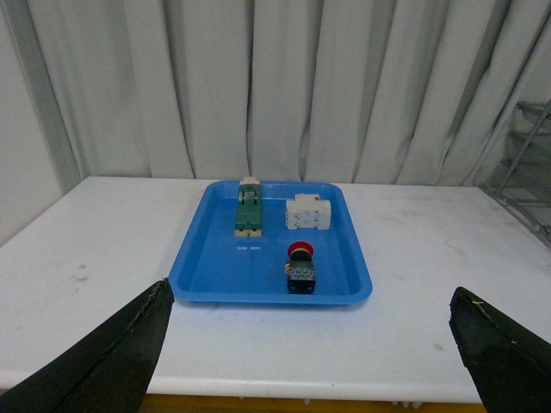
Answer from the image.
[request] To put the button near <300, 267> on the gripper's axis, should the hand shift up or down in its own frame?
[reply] down
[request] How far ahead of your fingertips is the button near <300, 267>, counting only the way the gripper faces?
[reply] approximately 28.8 centimeters
